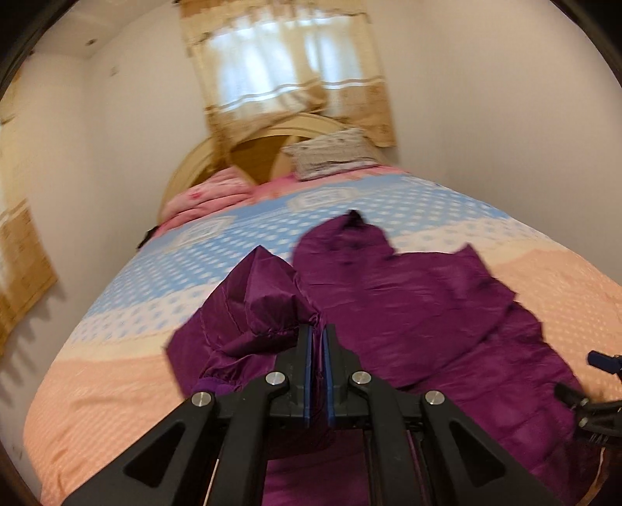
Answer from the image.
1. Tell me the distance between the camera and pixel (151, 176). Use m. Roughly is fine.
1.6 meters
2. Depth estimate for pixel (261, 90), please. Use m. Roughly is fine.
1.4 meters
3. So how far is pixel (115, 181) from pixel (110, 220) in m? Roughly is fine.
0.4 meters
